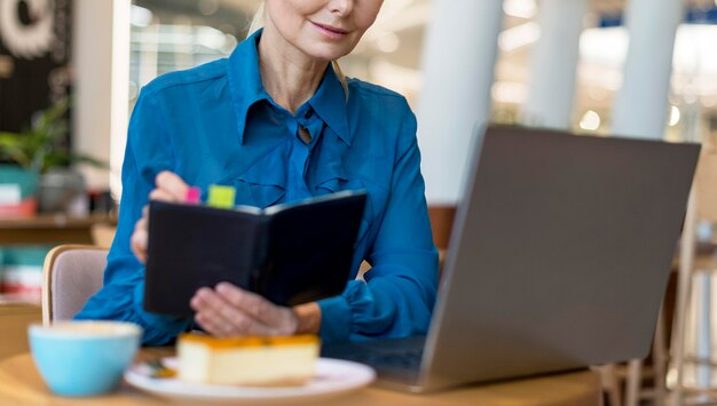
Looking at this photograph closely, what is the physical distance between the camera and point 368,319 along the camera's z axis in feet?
4.41

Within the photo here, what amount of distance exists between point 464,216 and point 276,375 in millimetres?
202

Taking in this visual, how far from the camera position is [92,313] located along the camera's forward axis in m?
1.28

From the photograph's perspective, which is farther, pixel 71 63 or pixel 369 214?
pixel 71 63

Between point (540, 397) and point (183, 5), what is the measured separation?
9.09m

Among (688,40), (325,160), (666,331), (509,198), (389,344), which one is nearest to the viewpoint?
(509,198)

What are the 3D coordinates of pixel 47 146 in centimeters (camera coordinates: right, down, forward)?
(-133, -24, 488)

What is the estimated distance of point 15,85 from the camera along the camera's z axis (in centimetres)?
682

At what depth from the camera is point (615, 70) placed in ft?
62.5

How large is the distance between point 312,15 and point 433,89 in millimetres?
5529

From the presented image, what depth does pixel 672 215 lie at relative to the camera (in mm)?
1168

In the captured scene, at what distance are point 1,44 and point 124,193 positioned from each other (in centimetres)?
568

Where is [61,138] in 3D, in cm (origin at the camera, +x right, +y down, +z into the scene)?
(-185, -40, 710)

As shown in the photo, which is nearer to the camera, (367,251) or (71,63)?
(367,251)

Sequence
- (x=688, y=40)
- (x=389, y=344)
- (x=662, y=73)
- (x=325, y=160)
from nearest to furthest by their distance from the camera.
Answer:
(x=389, y=344) → (x=325, y=160) → (x=662, y=73) → (x=688, y=40)

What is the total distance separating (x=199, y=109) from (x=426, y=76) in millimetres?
5621

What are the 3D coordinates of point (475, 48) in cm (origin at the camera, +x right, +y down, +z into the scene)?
(71, -94, 689)

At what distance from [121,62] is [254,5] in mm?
5887

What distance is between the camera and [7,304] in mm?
1671

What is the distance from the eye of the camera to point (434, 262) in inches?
60.1

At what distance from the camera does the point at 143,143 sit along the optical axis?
4.57ft

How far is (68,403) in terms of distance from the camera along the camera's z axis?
920mm

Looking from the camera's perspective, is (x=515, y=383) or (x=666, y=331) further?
(x=666, y=331)
